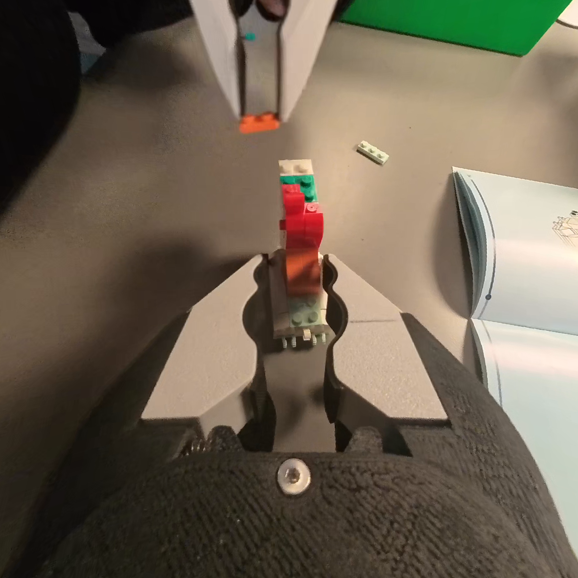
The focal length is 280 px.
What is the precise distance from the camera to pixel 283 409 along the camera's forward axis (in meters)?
0.14

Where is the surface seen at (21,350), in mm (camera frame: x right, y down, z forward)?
(-137, 31, 148)

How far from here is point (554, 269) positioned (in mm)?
161

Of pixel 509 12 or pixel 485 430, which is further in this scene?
pixel 509 12

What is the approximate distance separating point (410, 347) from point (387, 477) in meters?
0.04

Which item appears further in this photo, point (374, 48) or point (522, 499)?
point (374, 48)

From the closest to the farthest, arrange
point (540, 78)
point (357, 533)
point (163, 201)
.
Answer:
point (357, 533) → point (163, 201) → point (540, 78)

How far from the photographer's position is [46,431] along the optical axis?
13.5 centimetres

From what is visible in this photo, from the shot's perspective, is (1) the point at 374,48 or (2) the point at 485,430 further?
(1) the point at 374,48

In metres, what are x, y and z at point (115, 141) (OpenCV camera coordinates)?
(-0.126, -0.108, 0.206)

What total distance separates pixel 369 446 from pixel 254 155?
8.12 inches

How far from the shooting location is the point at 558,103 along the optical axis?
0.26 m

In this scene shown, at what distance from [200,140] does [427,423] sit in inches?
8.99

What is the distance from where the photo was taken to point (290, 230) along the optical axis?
12.1cm

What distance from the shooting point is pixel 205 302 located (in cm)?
10.1

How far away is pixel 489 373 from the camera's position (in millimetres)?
151

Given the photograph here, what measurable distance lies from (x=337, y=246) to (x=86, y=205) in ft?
0.54

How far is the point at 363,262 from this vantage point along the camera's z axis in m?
0.18

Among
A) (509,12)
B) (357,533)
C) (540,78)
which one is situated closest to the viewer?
(357,533)

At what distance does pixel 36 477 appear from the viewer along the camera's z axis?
12.9cm

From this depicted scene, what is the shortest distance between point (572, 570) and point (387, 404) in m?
0.04

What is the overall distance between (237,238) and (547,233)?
19.5cm

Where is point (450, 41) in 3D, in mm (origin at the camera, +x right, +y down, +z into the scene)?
(172, -262, 284)
